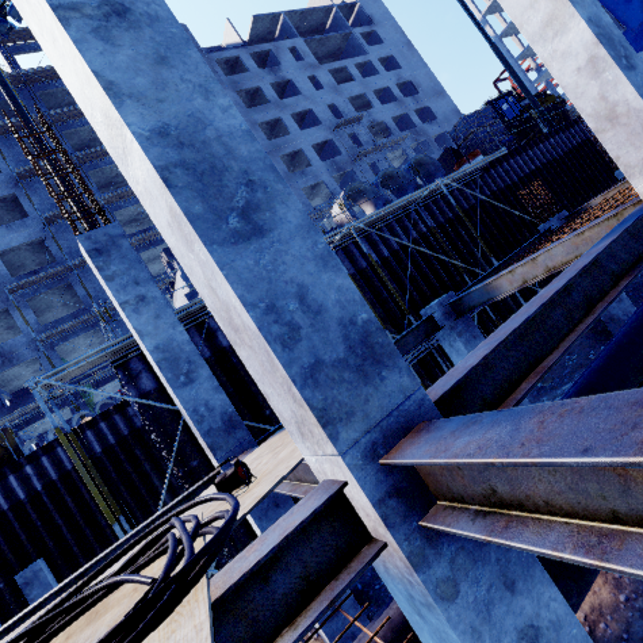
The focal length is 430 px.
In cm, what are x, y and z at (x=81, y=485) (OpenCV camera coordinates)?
(-843, 576, 1682)

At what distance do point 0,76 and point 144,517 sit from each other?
14.9 m

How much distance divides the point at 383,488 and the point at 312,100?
50367 millimetres

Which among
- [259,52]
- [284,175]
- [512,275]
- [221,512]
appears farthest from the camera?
[259,52]

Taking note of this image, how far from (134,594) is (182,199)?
212 cm

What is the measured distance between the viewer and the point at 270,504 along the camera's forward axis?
6.75 meters

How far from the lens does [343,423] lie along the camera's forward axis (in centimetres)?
220

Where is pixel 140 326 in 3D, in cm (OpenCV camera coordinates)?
(-269, 5, 685)

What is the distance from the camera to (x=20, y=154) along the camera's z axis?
3480cm

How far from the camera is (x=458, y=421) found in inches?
77.5

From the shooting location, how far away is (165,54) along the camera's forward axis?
8.04ft

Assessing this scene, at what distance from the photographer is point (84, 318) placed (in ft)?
103

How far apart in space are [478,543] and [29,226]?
129 feet

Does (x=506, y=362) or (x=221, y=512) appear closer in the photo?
(x=221, y=512)

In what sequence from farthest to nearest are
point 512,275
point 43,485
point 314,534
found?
point 43,485 > point 512,275 > point 314,534

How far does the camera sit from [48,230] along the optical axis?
33723 mm

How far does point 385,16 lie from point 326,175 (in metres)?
28.4

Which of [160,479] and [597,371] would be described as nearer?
[597,371]

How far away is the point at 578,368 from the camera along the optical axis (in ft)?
34.9

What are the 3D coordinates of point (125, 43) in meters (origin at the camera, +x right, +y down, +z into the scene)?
(-1.06, -1.53, 2.39)

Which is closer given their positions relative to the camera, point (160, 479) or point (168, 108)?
point (168, 108)

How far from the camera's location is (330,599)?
210cm

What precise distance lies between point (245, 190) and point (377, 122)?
169 ft
